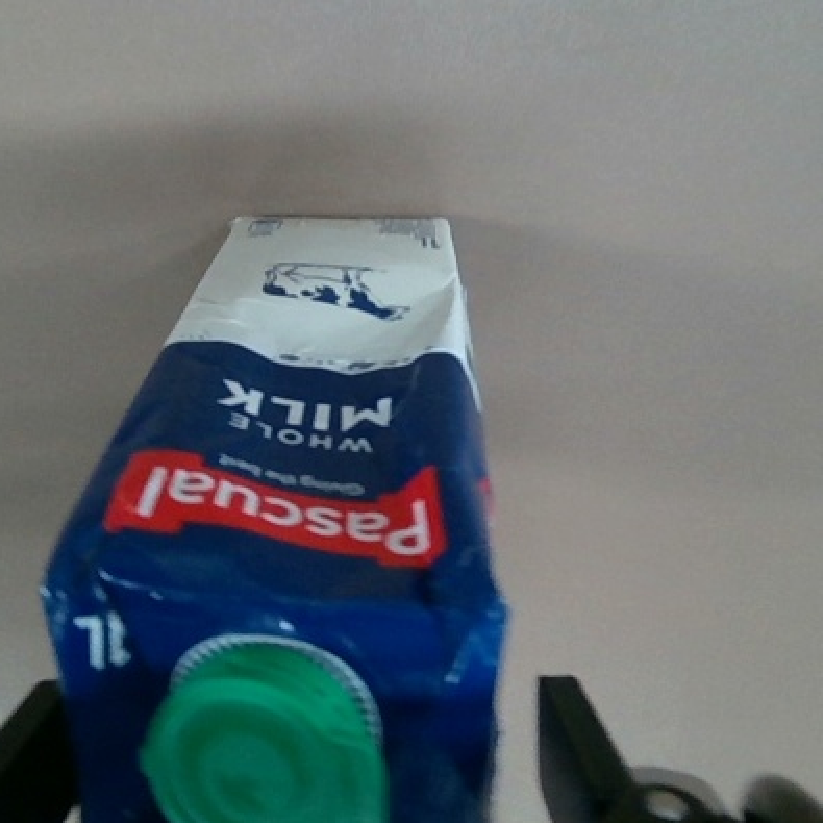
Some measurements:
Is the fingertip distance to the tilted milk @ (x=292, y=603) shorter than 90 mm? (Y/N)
Y
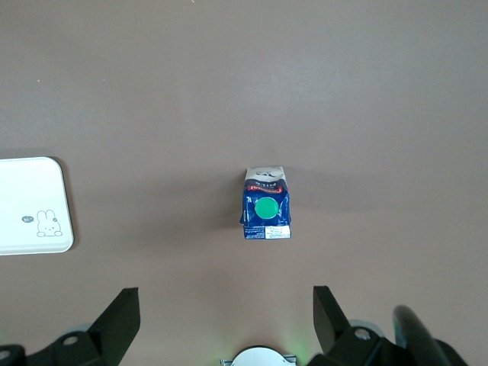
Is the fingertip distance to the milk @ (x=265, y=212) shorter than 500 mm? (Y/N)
Y
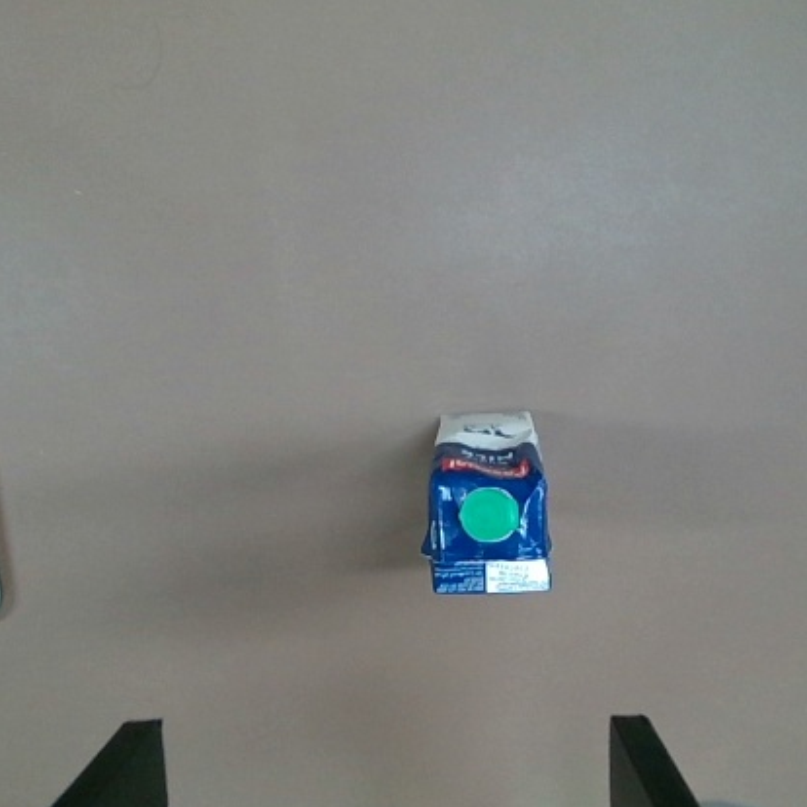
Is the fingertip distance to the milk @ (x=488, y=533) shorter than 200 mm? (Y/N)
N
